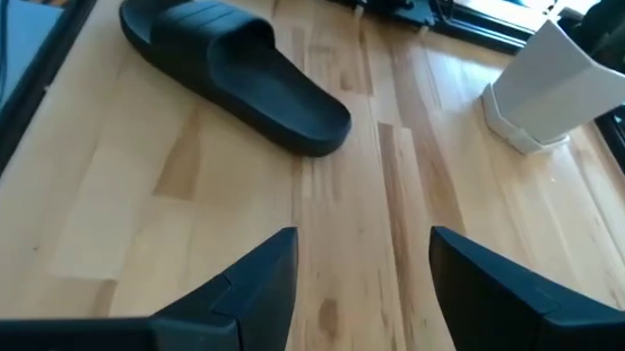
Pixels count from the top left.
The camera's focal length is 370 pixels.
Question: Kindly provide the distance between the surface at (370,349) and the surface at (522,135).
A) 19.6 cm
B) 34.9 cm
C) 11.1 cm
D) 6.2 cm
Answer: B

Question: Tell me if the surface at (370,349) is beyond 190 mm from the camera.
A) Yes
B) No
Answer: A

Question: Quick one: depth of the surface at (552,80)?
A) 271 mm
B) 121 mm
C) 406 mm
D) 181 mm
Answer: C

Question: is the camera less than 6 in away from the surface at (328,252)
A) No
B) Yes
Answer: A

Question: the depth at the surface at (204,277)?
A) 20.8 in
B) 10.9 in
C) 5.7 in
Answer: B

